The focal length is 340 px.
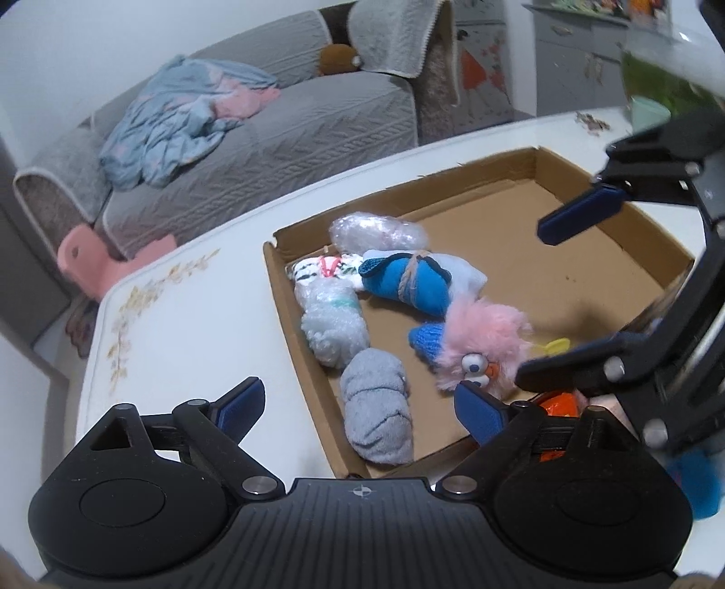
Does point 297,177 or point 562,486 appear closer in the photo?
point 562,486

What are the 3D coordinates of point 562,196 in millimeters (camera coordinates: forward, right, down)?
(317, 227, -125)

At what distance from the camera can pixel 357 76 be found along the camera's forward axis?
44.05 inches

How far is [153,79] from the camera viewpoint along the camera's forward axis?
98.7 cm

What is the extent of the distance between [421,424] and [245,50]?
1.63 meters

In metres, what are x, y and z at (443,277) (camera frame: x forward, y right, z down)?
(0.223, 0.056, -0.020)

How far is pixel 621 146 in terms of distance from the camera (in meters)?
0.12

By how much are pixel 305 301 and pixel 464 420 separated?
15.2cm

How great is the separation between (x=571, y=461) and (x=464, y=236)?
0.28 metres

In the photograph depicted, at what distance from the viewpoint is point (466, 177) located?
13.07 inches

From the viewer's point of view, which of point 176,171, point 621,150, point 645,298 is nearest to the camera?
point 621,150

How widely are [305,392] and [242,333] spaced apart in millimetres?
139

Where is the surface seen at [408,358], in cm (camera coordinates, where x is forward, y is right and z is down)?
(24.3, 3.5, 3.7)

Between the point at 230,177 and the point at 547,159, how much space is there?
3.076ft

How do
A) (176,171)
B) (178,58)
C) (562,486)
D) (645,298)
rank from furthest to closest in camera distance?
(178,58) → (176,171) → (645,298) → (562,486)

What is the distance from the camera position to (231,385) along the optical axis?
26.6 cm

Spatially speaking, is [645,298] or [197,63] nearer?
[645,298]

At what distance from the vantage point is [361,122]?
1016mm

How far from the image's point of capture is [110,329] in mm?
353

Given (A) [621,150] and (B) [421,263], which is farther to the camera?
(B) [421,263]

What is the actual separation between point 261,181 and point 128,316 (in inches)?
30.83

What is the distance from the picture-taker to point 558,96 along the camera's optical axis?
112.8 centimetres

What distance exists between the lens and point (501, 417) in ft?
0.35
